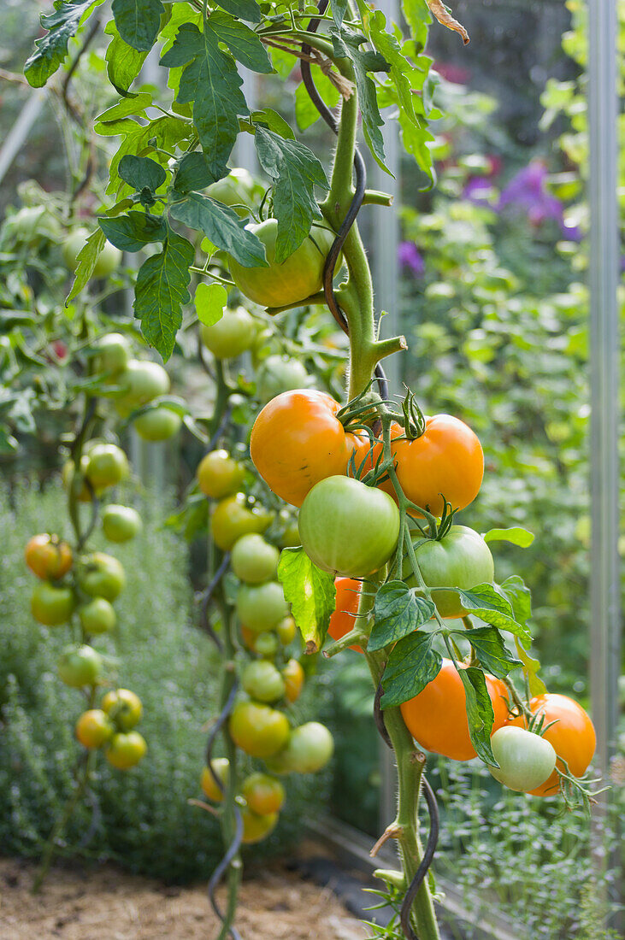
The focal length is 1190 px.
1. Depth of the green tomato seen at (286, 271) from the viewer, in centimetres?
69.3 centimetres.
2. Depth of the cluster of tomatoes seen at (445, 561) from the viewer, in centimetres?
66.1 centimetres.
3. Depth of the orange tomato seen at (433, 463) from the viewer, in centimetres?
67.2 centimetres.
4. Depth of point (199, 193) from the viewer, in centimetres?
64.6 centimetres.
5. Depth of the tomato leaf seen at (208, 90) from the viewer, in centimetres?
63.3 centimetres.
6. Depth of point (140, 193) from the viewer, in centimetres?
65.3 centimetres.
